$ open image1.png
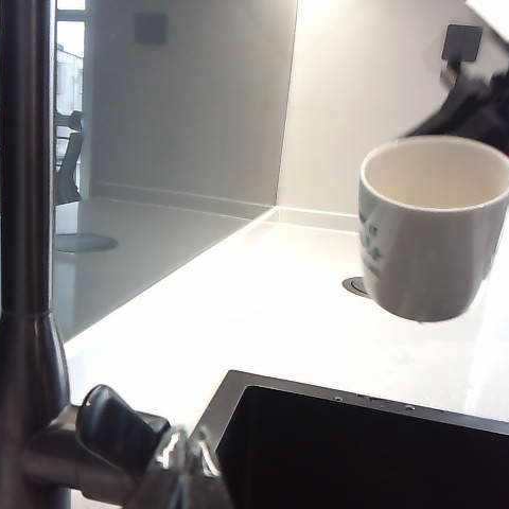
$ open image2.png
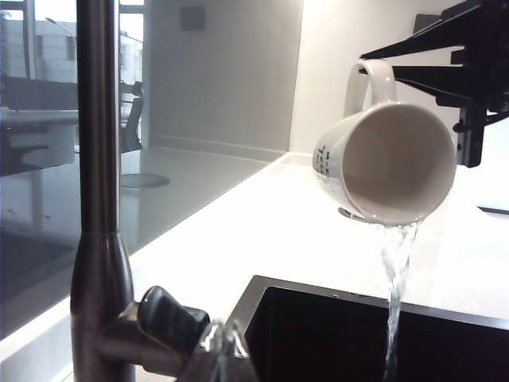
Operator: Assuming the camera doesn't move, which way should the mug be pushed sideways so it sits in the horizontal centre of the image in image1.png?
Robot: left
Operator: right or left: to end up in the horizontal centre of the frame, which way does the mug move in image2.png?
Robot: left
